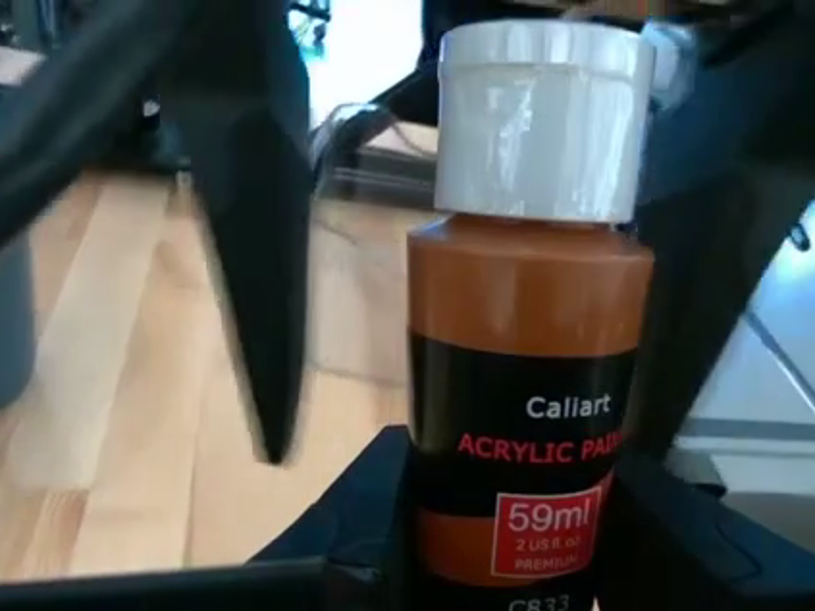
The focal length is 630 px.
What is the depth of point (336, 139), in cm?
43.6
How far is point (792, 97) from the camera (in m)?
0.083
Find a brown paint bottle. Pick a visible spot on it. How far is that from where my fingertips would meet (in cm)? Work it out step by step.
Where the fingertips would meet: at (514, 462), depth ≈ 11.0 cm
Brown paint bottle: at (526, 270), depth ≈ 7.1 cm
Forward = object depth - fingertip depth = 7.1 - 11.0 = -3.9 cm
Right of the fingertips ≈ -0.2 cm
Down from the fingertips ≈ -2.8 cm
Total distance = sqrt(forward^2 + right^2 + down^2) = sqrt((-3.9)^2 + (-0.2)^2 + (-2.8)^2) = 4.8 cm
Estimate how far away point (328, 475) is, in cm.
32.7
